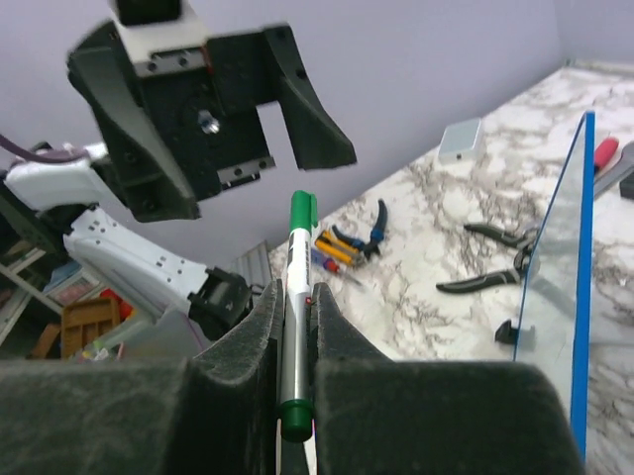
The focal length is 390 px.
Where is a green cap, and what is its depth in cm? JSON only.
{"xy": [304, 202], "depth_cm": 20.3}
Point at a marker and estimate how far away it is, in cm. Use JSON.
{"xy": [295, 406], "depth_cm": 8.9}
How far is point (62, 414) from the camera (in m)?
0.033
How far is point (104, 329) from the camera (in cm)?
214.3
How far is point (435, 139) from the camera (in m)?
0.827
